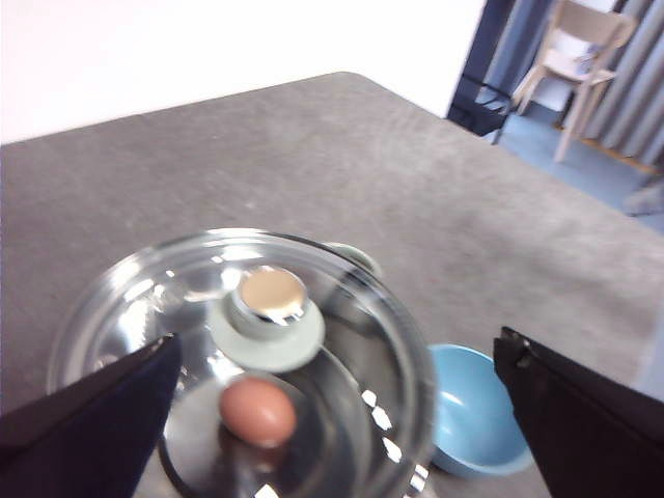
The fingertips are 296 mm off the table.
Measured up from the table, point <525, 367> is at 329 mm.
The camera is 402 mm above the table.
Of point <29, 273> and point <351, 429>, point <29, 273> is lower.
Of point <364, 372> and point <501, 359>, point <364, 372> is lower.
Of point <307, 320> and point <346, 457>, point <307, 320> is higher.
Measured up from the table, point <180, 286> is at 135 mm.
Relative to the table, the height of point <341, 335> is 89 mm.
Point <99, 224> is 0 mm above the table.
